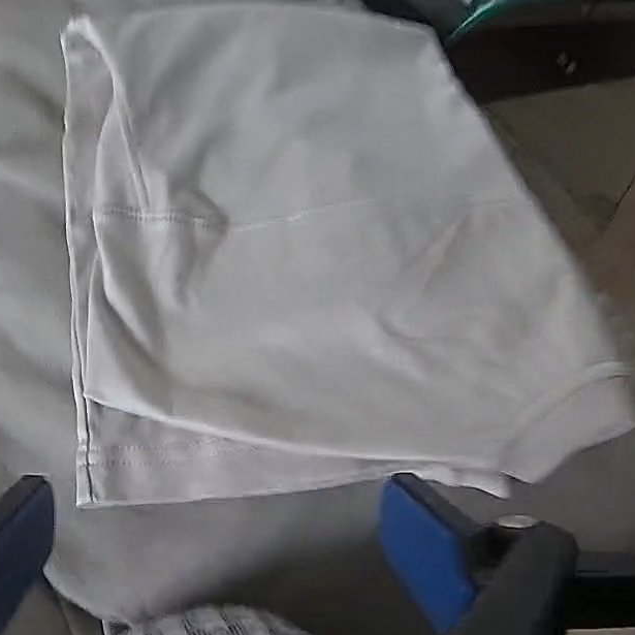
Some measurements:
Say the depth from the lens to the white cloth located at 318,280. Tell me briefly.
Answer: Close to 341 mm.
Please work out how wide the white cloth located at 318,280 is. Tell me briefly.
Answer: Something like 238 mm.
